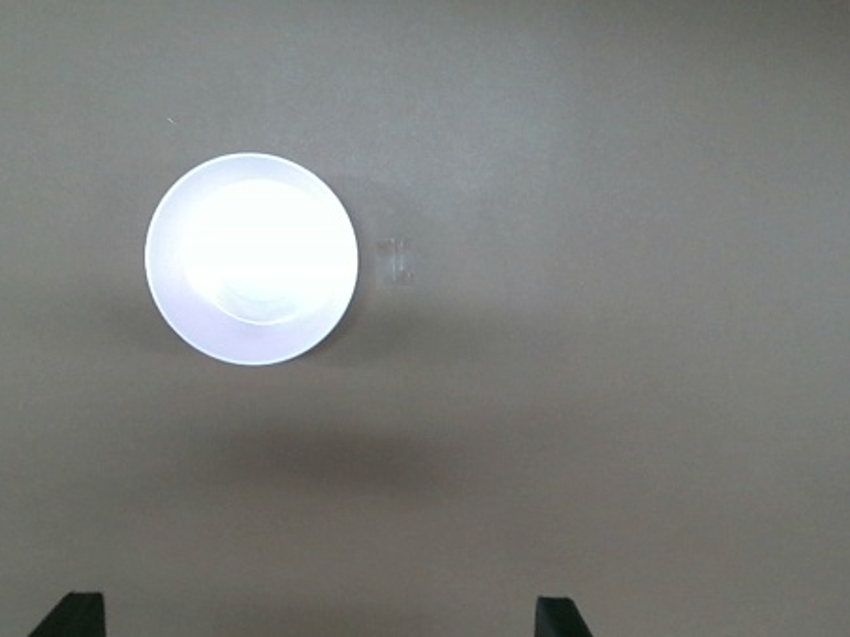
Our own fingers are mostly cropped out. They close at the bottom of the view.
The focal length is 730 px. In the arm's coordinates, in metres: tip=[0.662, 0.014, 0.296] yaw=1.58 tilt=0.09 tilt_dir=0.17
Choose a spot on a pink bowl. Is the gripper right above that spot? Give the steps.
Pink bowl: at (252, 262)
Going straight down, the gripper lands at: (345, 346)
Gap right in the image ~ -0.055 m
Gap up in the image ~ 0.056 m
Image right, in the arm's axes = (cos(yaw), sin(yaw)) = (cos(1.58), sin(1.58)) = (-0.009, 1.000)
Image up, in the arm's axes = (-sin(yaw), cos(yaw)) = (-1.000, -0.009)
Move = gap right * image right + gap up * image up = -0.055 * (-0.009, 1.000) + 0.056 * (-1.000, -0.009) = (-0.056, -0.056) m
Target = tip + move = (0.662, 0.014) + (-0.056, -0.056) = (0.606, -0.042) m
Distance to move = sqrt((-0.056)**2 + (-0.056)**2) = 0.079 m
Lined up (within 0.02 m)? 0.079 >= 0.02, so no
